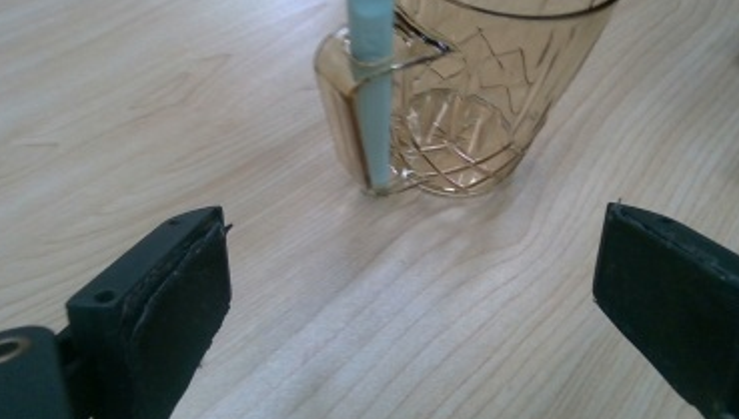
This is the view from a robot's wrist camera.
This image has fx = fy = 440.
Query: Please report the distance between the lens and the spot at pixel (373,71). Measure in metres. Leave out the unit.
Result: 0.125
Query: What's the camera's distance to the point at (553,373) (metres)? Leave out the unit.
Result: 0.166
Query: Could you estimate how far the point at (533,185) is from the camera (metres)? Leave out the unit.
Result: 0.209
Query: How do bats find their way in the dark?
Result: Many bats make high-pitched calls and listen for the echoes that bounce back.
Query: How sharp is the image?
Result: The image is a little soft and grainy, though the main shapes are still easy to make out.
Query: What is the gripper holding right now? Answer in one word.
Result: Nothing
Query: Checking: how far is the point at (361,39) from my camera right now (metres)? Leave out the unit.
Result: 0.118
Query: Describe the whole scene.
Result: A see-through amber cup with a crisscross pattern stands on a pale wood-grain surface. A light blue stick-like object stands upright in a narrow section at the cup's side. Two dark gripper fingers reach in from the lower left and right, spread apart.
